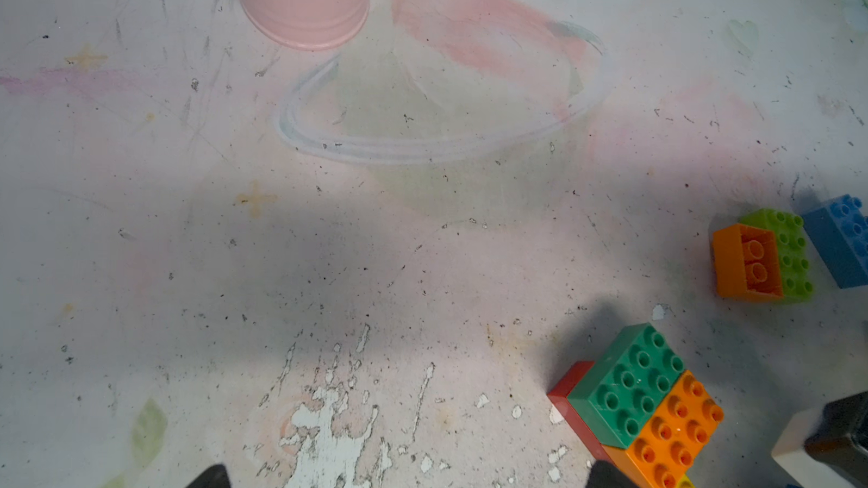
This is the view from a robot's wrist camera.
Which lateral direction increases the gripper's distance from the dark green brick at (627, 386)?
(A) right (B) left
(B) left
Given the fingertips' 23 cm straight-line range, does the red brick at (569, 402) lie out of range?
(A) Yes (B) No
(B) No
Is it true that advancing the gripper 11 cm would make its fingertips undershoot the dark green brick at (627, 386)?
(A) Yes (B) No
(B) No
